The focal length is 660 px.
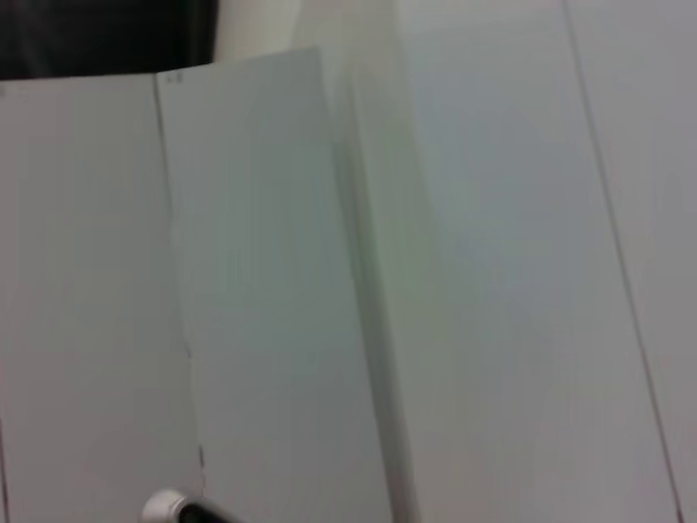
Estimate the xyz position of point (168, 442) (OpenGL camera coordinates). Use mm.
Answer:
(-398, -381, -1410)

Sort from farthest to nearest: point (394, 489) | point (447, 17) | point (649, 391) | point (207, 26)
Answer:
point (207, 26)
point (394, 489)
point (447, 17)
point (649, 391)

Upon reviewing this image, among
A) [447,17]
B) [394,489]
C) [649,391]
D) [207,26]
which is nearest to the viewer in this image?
[649,391]

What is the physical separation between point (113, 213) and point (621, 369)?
3.874 feet

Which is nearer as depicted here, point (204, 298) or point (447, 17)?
point (447, 17)

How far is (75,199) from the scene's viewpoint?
1.449 m

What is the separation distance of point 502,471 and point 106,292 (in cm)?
97.9

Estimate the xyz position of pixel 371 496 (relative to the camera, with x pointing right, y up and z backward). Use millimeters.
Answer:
(33, -481, -1368)

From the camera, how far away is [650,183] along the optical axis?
0.488 metres

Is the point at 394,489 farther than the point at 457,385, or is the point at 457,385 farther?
the point at 394,489

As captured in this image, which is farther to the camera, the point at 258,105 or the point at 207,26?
the point at 207,26

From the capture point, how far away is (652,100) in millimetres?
475

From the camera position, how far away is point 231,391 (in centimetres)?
140.4

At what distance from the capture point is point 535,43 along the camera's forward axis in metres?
0.596

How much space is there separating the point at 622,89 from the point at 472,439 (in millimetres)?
517

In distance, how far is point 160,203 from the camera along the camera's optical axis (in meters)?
1.440

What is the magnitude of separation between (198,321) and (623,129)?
42.79 inches

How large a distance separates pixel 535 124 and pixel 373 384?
0.841 m

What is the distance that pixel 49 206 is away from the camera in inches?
57.08

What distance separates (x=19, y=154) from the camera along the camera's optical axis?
145.6cm

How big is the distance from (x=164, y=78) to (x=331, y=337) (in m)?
0.664

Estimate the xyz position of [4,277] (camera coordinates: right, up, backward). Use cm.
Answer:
(-75.8, -3.0, -143.9)

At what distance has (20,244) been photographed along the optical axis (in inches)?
56.92
